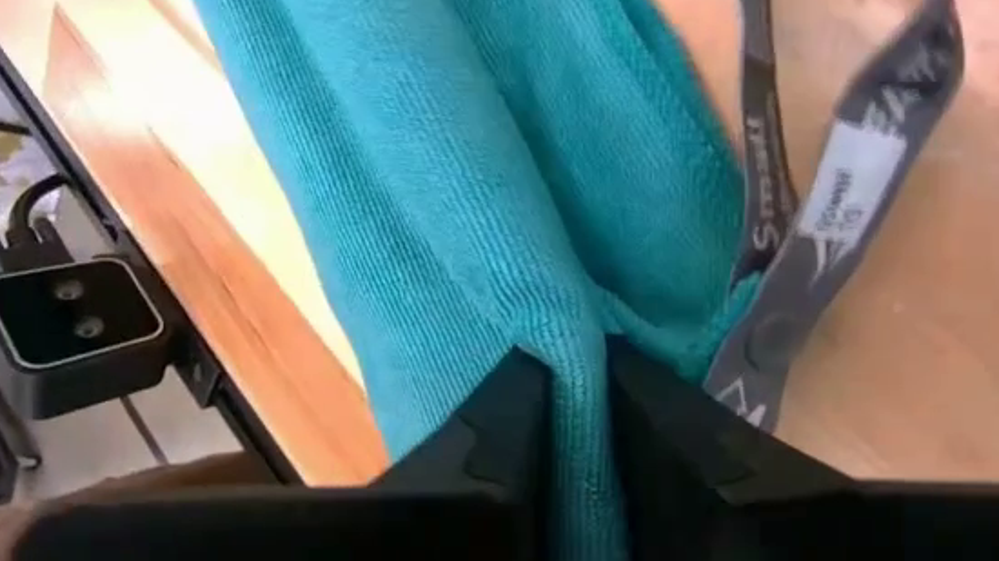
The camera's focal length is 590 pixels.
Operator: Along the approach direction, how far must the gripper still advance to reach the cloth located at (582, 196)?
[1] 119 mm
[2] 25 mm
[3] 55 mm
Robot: 2
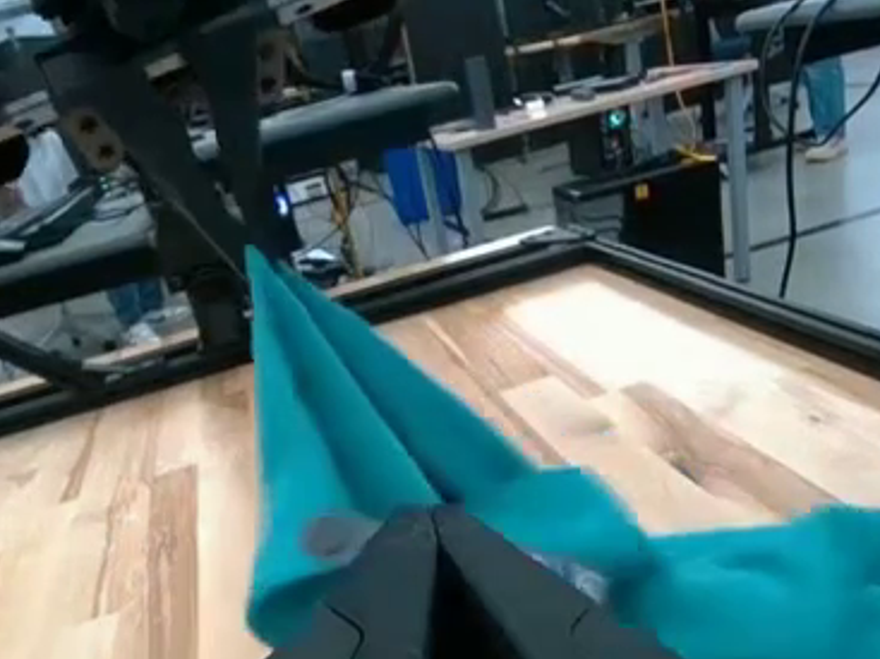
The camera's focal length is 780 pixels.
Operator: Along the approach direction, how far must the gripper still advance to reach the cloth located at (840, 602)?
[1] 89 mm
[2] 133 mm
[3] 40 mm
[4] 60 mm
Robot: 2
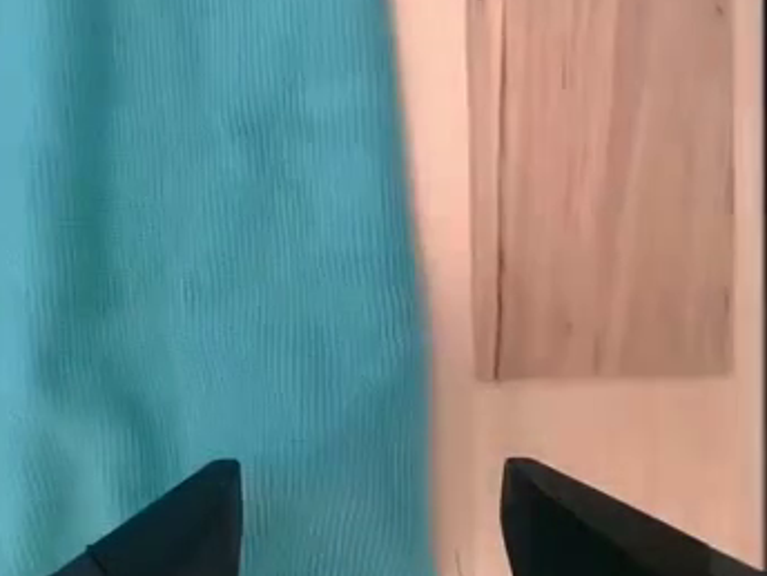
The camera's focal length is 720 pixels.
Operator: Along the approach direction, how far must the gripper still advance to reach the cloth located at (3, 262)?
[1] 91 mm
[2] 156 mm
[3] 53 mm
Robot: 3
